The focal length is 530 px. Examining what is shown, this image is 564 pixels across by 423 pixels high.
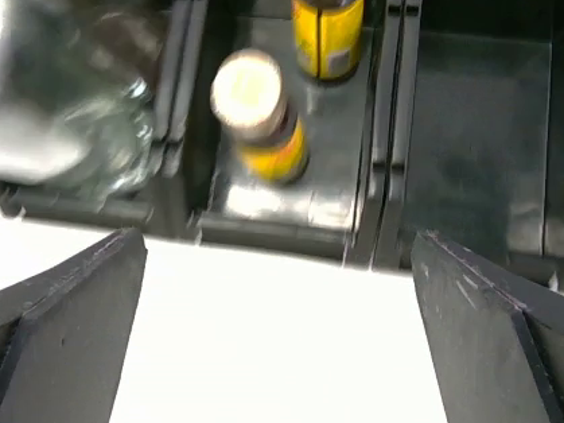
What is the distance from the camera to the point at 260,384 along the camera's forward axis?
0.352 meters

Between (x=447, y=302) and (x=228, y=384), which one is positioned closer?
(x=447, y=302)

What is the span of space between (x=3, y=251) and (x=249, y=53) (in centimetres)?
22.4

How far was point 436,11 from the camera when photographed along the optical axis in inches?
13.08

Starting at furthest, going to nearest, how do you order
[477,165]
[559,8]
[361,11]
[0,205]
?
1. [477,165]
2. [0,205]
3. [559,8]
4. [361,11]

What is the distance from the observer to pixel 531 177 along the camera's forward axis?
34.9cm

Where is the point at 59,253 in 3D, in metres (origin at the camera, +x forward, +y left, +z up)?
(0.371, 0.155, -0.029)

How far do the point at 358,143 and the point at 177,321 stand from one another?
0.561 ft

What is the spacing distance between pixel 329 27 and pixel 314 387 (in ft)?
0.730

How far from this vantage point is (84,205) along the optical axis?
12.87 inches

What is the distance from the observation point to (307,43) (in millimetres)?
306

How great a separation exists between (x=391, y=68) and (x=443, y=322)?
0.195 meters

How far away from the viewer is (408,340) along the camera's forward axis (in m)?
0.348

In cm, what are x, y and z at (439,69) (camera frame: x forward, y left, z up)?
(36.1, -10.9, 9.8)

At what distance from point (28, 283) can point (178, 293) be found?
0.865ft

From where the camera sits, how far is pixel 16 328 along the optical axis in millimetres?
83

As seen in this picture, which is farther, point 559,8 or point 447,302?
point 559,8

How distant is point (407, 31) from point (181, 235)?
17.8cm

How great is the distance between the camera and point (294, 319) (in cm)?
35.5

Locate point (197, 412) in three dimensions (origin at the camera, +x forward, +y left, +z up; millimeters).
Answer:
(354, 55, -130)

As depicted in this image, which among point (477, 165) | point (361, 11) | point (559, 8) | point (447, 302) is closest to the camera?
point (447, 302)

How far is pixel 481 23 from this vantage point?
0.341m

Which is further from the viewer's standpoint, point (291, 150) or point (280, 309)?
point (280, 309)
